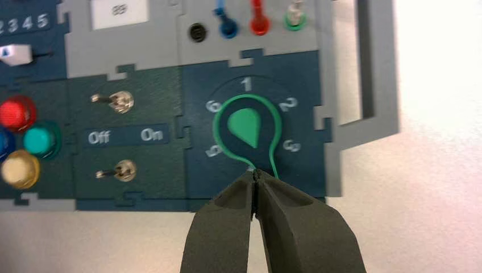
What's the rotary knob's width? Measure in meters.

0.020 metres

